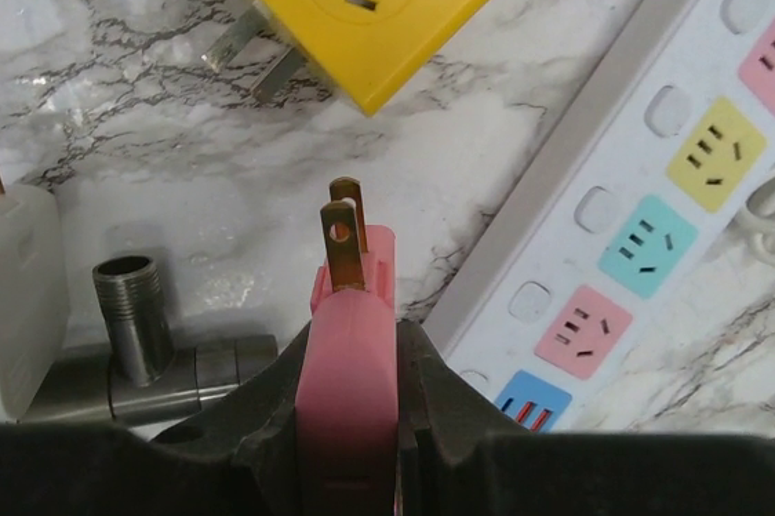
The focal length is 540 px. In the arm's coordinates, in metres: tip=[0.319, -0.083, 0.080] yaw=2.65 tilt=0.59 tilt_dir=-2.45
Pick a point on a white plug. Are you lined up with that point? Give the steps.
White plug: at (4, 254)
Where the gripper would land: (331, 255)
Gap right in the picture ≈ -0.092 m
Gap up in the picture ≈ 0.023 m
Picture right, in the arm's axes = (cos(yaw), sin(yaw)) = (cos(2.65), sin(2.65)) = (-0.882, 0.472)
Picture up, in the arm's axes = (-sin(yaw), cos(yaw)) = (-0.472, -0.882)
Move = gap right × picture right + gap up × picture up = -0.092 × (-0.882, 0.472) + 0.023 × (-0.472, -0.882) = (0.070, -0.064) m
New position = tip + move = (0.319, -0.083) + (0.070, -0.064) = (0.389, -0.147) m
Distance to move = √(0.070² + (-0.064)²) = 0.095 m
Lined up (within 0.02 m)? 0.095 ≥ 0.02, so no
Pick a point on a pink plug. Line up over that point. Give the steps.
Pink plug: at (348, 389)
Where the gripper would land: (331, 255)
Gap right in the picture ≈ -0.014 m, ignoring height (the point only appears right of the landing spot because of the viewpoint)
Gap up in the picture ≈ 0.018 m, ignoring height (the point only appears below the landing spot because of the viewpoint)
Picture right, in the arm's axes = (cos(yaw), sin(yaw)) = (cos(2.65), sin(2.65)) = (-0.882, 0.472)
Picture up, in the arm's axes = (-sin(yaw), cos(yaw)) = (-0.472, -0.882)
Move = gap right × picture right + gap up × picture up = -0.014 × (-0.882, 0.472) + 0.018 × (-0.472, -0.882) = (0.004, -0.022) m
New position = tip + move = (0.319, -0.083) + (0.004, -0.022) = (0.323, -0.105) m
Distance to move = √(0.004² + (-0.022)²) = 0.022 m
Lined up to begin with (within 0.02 m)? 0.022 ≥ 0.02, so no
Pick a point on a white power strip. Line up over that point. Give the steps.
White power strip: at (712, 79)
Where the gripper would land: (331, 255)
Gap right in the picture ≈ 0.134 m
Gap up in the picture ≈ 0.066 m
Picture right, in the arm's axes = (cos(yaw), sin(yaw)) = (cos(2.65), sin(2.65)) = (-0.882, 0.472)
Picture up, in the arm's axes = (-sin(yaw), cos(yaw)) = (-0.472, -0.882)
Move = gap right × picture right + gap up × picture up = 0.134 × (-0.882, 0.472) + 0.066 × (-0.472, -0.882) = (-0.149, 0.005) m
New position = tip + move = (0.319, -0.083) + (-0.149, 0.005) = (0.170, -0.078) m
Distance to move = √((-0.149)² + 0.005²) = 0.149 m
Lined up to begin with (within 0.02 m)? 0.149 ≥ 0.02, so no
